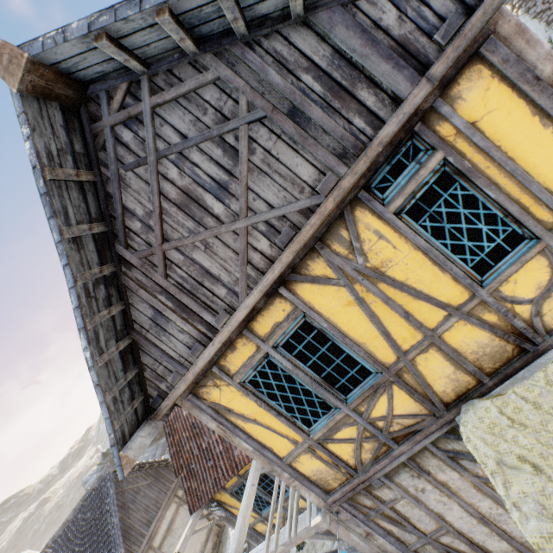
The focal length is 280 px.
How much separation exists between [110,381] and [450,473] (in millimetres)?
4770

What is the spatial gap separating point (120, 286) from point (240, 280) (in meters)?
1.58

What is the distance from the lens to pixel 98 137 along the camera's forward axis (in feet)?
9.95

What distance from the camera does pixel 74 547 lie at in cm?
1228

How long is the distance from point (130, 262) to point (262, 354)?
2.05 metres

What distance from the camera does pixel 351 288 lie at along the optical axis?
331cm

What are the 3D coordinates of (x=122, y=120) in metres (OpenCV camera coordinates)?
(-1.63, -1.64, 2.91)

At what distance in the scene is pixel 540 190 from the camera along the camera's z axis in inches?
107

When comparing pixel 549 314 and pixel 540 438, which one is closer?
pixel 540 438

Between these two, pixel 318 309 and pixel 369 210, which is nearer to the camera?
pixel 369 210

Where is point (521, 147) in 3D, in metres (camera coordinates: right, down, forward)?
(2.38, -1.25, 2.68)

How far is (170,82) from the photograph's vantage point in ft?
9.09

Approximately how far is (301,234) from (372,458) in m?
3.44

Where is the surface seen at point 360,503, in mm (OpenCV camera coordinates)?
(1320, 3554, 4332)

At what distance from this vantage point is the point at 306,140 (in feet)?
8.84

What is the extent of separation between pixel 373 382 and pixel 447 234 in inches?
80.2

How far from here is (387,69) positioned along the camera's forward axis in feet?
7.98

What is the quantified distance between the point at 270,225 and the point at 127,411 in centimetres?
305

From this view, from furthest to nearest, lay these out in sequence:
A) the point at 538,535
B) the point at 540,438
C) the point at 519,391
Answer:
1. the point at 519,391
2. the point at 540,438
3. the point at 538,535

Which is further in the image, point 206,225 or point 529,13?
point 529,13

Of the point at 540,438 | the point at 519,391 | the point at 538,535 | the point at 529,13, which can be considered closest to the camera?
the point at 538,535

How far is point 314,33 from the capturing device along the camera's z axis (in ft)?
8.11

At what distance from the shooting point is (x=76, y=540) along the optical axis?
40.2ft
